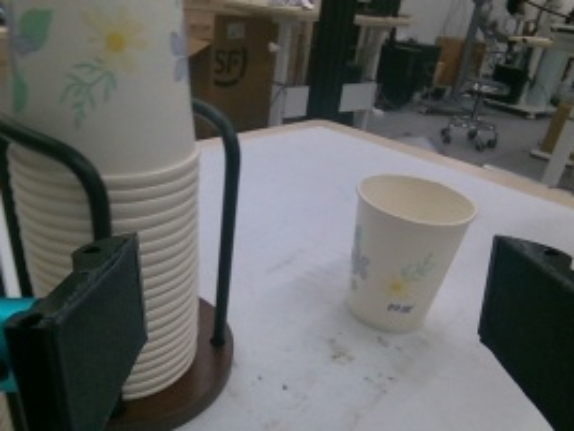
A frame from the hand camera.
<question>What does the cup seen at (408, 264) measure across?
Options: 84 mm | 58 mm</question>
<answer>58 mm</answer>
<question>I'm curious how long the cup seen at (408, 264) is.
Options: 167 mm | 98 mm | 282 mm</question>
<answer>98 mm</answer>
